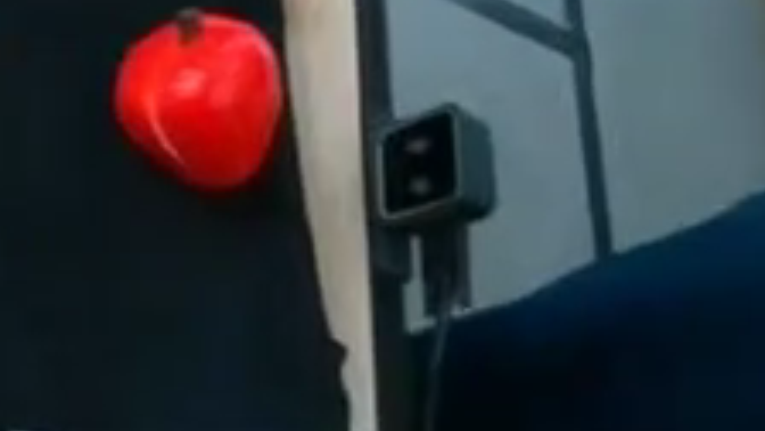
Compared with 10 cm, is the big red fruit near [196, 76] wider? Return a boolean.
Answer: False
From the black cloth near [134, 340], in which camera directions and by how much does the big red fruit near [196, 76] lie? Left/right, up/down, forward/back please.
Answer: Right: 2.1 cm; up: 9.2 cm; forward: 0.2 cm.
